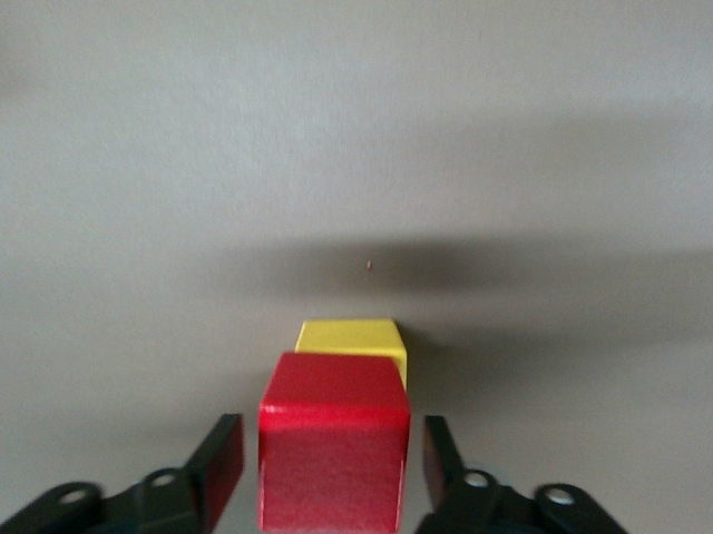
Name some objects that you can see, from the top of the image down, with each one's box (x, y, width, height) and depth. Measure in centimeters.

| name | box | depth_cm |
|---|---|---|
| yellow block | [295, 319, 112, 69] | 20.9 |
| red block | [258, 353, 152, 180] | 13.8 |

